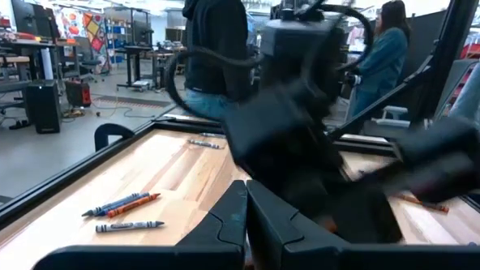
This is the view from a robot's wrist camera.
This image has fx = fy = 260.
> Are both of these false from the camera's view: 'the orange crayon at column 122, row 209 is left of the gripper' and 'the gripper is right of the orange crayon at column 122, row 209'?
no
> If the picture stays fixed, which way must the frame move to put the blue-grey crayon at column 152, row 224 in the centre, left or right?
left
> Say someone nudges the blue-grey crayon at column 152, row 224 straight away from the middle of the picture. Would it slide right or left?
left
